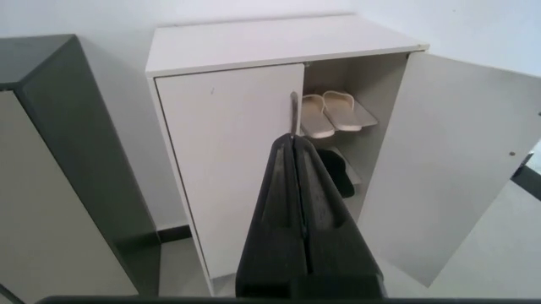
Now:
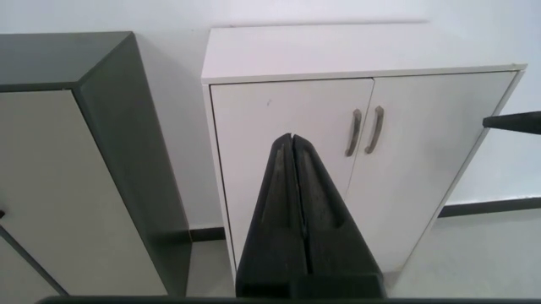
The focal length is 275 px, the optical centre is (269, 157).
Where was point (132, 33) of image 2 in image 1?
[75, 36]
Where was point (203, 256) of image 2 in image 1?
[172, 256]
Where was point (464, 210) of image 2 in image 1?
hidden
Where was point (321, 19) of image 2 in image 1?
[260, 15]
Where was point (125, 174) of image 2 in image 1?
[80, 173]
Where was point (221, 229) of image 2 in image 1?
[187, 226]
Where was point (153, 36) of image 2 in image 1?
[98, 39]
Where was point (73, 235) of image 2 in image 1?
[30, 241]
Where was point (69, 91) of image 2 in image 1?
[11, 92]
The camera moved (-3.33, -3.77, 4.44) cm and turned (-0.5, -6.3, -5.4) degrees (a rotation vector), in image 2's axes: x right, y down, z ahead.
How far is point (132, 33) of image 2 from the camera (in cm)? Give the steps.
Same point in image 1: (75, 36)
Lens distortion: small
With the camera's turn undone = (75, 36) rotated by (0.5, 6.3, 5.4) degrees = (128, 26)
Shift in y = 26 - 33 = -7 px, too small to triangulate
Estimated depth ≈ 58.8 cm
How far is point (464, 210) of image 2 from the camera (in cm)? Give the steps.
Same point in image 1: hidden, so can't triangulate
Estimated depth ≈ 110.3 cm
